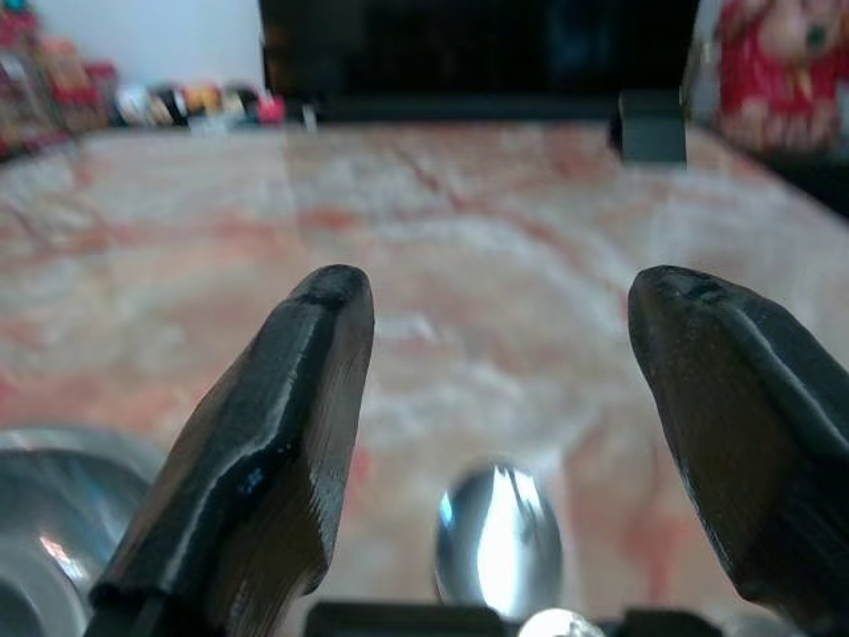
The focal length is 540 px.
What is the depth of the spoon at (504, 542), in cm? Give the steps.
True span ≈ 4.1 cm
Endpoints: (437, 542), (560, 542)
Apparent span = 560 − 437 = 123 px
Depth = focal length × true span / apparent span = 540 × 4.1 / 123 = 18.0 cm
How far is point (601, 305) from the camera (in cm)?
32.2
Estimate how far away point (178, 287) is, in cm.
35.6
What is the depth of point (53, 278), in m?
0.38
